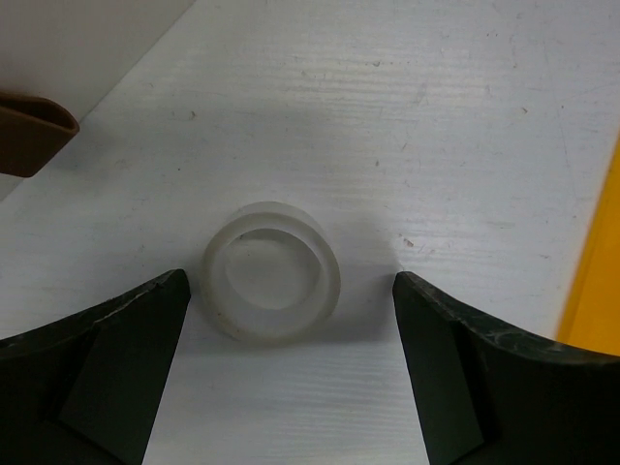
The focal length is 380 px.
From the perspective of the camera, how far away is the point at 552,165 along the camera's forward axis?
0.146m

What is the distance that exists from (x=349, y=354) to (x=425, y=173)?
8.2 centimetres

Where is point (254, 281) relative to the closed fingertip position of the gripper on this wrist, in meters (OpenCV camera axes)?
(-0.014, 0.001, 0.004)

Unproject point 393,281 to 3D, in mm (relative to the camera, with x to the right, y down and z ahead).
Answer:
(37, 19, 156)

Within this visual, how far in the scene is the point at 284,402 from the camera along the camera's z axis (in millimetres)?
169

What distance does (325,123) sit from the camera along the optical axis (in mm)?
139

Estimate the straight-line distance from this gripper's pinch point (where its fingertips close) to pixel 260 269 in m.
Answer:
0.012

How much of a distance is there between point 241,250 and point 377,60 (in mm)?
86

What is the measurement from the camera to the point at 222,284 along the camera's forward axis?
0.146m

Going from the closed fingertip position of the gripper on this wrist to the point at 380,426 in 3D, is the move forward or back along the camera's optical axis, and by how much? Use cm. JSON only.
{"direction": "forward", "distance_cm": 2.5}

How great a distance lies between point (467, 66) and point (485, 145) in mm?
30

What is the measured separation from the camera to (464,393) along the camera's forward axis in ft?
0.275

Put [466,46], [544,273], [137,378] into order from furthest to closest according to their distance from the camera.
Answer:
[544,273] > [466,46] > [137,378]

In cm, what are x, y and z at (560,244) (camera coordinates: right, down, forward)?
(10.6, 0.3, 15.4)

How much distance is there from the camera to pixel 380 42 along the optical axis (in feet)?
0.433

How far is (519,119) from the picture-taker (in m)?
0.141

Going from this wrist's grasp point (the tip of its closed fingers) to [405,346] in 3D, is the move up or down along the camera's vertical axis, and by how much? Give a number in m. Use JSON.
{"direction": "down", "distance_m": 0.022}

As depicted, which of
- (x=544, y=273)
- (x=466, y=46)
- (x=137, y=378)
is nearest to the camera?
(x=137, y=378)

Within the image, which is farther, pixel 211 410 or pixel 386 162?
pixel 211 410

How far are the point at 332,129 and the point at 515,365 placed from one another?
0.100 meters

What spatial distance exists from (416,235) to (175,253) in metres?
0.095

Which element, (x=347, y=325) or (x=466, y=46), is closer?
(x=466, y=46)

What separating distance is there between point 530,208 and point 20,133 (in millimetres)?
170

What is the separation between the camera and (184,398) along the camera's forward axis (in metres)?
0.167

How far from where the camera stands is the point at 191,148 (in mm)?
139

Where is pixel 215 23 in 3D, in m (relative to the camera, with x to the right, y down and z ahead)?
(-0.030, -0.072, 0.128)

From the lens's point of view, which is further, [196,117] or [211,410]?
[211,410]
